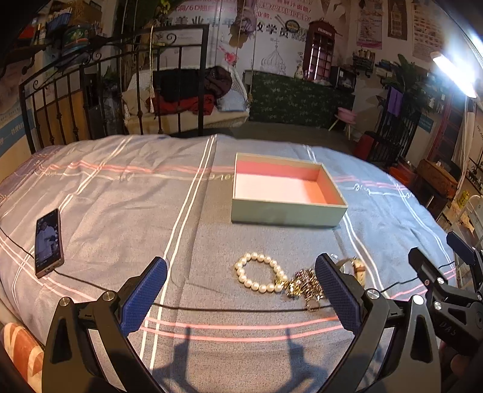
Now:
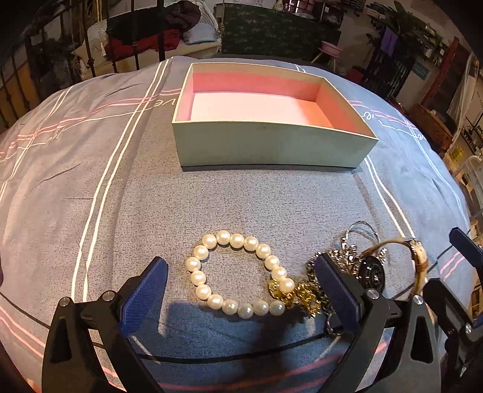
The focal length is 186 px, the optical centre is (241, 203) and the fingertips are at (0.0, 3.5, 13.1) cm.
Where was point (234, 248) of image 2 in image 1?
[259, 261]
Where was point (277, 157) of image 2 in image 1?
[286, 220]
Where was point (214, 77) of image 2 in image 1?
[251, 164]
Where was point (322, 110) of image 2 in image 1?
[320, 187]
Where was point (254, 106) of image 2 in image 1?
[275, 187]
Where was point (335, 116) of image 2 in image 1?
[326, 193]
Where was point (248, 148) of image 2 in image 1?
[270, 214]
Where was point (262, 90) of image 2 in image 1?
[282, 174]
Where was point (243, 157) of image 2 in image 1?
[267, 219]
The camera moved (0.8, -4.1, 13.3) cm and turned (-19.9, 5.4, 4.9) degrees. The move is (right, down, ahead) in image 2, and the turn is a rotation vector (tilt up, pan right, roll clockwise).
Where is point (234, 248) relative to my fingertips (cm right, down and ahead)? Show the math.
Match in image 1: (259, 261)
Lens distortion: small
With the camera's turn undone = (259, 261) rotated by (19.9, -5.4, -4.9) degrees = (243, 194)
Shift in y = 194 - 248 = -54 px
Pixels from centre = 194 - 203 = -9 px
Depth = (focal length * move down - pixels from centre * move ahead) / shift = (186 * (-4.1) - (-9) * 13.3) / (-54) = (-762.6 - (-119.7)) / (-54) = -642.9 / (-54) = 11.9 cm
Right of the camera = (x - centre x) * depth / focal length = (234 - 241) * 11.9 / 186 = -0.4 cm
Down from the camera = (y - centre y) * depth / focal length = (248 - 203) * 11.9 / 186 = 2.9 cm
From the fingertips = (right, down, depth) - fingertips = (-0.4, 2.9, 11.9) - (0.0, 3.5, 13.1) = (-0.4, -0.6, -1.2) cm
Between the fingers? yes
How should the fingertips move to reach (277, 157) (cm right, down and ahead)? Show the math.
Match in image 1: (286, 220)
Lens distortion: too large to triangulate
Depth ~ 16.4 cm
Right of the camera ~ 3.4 cm
Down from the camera ~ -4.2 cm
From the fingertips = (right, down, depth) - fingertips = (3.4, -4.2, 16.4) - (0.0, 3.5, 13.1) = (3.4, -7.7, 3.3) cm
Between the fingers? no
